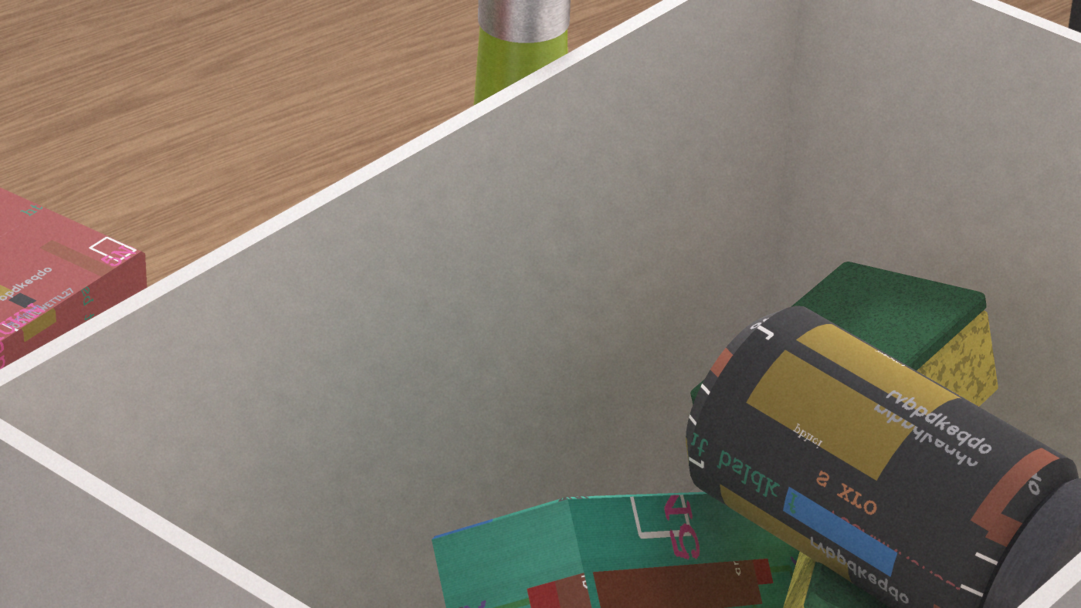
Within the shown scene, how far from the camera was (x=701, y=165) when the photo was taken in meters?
1.011

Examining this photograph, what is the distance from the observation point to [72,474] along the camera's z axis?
74.4 centimetres

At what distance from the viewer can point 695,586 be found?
2.781ft

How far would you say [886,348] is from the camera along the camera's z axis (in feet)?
3.109

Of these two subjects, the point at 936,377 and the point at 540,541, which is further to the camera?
the point at 936,377

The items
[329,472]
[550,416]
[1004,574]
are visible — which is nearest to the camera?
[1004,574]

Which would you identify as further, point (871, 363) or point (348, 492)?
point (348, 492)

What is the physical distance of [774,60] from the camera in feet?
3.352

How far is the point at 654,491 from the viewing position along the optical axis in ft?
3.535

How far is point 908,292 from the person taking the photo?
38.37 inches

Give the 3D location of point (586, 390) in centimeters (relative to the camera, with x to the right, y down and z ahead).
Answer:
(1.6, 3.0, 101.1)

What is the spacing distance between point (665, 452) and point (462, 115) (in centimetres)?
21.9

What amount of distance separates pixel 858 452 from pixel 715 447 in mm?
44

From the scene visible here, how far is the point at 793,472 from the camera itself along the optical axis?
32.00 inches

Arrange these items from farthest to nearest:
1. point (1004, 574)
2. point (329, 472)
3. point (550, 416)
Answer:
1. point (550, 416)
2. point (329, 472)
3. point (1004, 574)

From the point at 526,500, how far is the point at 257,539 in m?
0.141

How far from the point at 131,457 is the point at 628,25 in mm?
228

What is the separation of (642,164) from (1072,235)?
14.5cm

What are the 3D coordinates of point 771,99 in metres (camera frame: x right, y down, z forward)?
(0.081, -0.072, 1.031)

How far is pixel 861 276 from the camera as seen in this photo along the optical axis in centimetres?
99.0

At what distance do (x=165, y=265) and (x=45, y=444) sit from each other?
6.983 feet

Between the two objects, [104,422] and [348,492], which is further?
[348,492]

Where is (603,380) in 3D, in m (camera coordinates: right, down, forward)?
(0.022, 0.026, 1.017)
